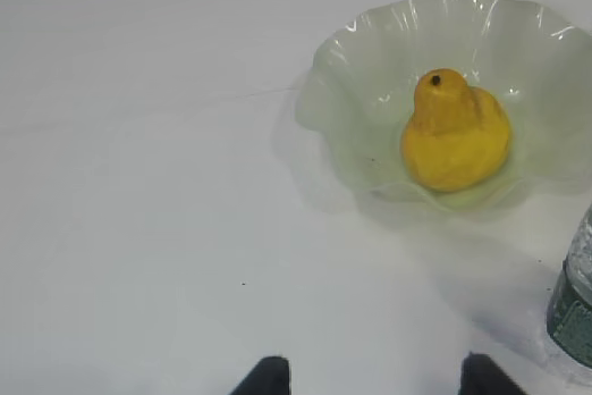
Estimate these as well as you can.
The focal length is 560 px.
**Question:** Can you estimate how wide the yellow pear actually is? Reply in plain English.
**Answer:** Side to side, the width of the yellow pear is about 0.067 m.

